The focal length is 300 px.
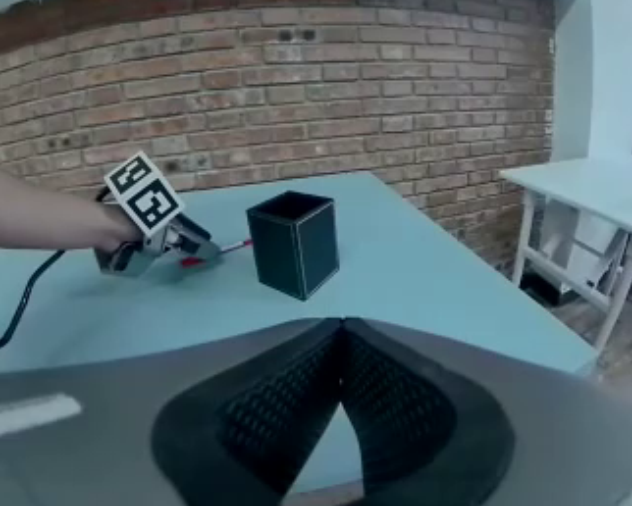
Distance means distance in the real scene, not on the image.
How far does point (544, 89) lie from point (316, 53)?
37.50 inches

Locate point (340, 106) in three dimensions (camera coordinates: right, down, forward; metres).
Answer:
(0.070, -0.439, 0.820)

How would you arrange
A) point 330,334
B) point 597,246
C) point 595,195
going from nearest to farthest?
1. point 330,334
2. point 595,195
3. point 597,246

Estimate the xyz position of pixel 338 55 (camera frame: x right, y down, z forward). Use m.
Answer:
(0.059, -0.574, 0.744)

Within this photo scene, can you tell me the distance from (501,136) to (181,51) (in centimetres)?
114.6

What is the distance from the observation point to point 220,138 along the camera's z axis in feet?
2.664

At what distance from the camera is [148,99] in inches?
28.50

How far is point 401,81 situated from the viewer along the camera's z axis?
80.5 cm

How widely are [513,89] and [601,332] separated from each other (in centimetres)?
88.5

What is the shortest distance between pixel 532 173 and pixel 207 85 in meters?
1.017

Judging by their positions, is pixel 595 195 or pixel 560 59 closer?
pixel 595 195

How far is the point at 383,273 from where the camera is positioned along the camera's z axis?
17.04 inches

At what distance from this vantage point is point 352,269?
45.3 centimetres

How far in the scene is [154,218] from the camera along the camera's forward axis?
36.9cm

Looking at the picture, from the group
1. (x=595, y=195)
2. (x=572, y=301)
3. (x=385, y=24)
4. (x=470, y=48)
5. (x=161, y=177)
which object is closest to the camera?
(x=161, y=177)

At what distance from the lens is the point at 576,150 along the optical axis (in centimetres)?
88.4

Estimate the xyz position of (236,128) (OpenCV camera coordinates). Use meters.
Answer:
(-0.240, -0.354, 0.806)

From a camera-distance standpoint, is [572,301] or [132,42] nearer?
[132,42]

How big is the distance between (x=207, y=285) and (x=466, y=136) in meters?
0.965

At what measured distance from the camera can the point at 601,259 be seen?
1.916 ft

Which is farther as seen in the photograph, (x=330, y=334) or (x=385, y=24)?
(x=385, y=24)

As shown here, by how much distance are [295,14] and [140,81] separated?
49.0 cm

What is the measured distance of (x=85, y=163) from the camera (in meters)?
0.778
